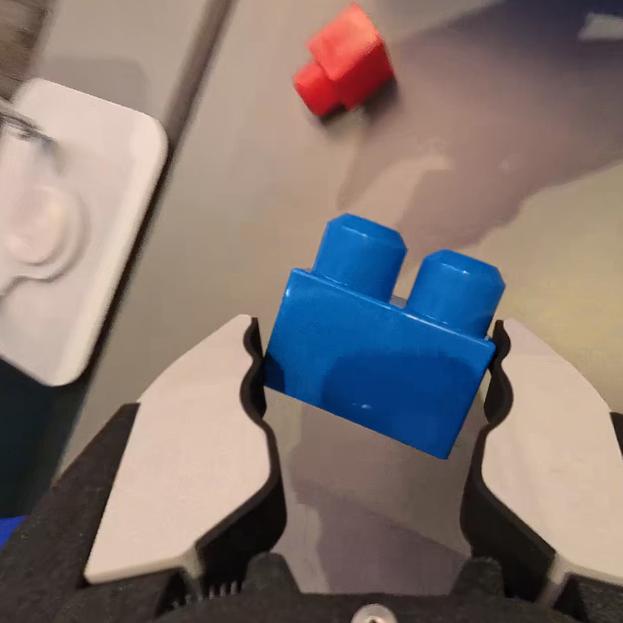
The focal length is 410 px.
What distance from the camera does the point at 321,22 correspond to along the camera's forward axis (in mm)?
302

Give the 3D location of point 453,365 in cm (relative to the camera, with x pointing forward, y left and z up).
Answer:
(11.3, -4.3, -1.6)

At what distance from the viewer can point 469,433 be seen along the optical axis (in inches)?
8.83

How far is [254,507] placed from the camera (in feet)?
0.22

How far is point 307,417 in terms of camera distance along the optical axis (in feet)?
0.89

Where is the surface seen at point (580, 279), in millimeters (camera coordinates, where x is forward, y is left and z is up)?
(209, -153, 17)

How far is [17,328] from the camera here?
388mm

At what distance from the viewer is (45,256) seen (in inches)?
14.58

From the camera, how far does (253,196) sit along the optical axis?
0.31 m

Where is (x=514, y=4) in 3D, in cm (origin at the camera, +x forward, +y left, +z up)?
(24.5, -12.6, 18.4)

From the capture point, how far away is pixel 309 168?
0.29m

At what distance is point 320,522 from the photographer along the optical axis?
256 mm
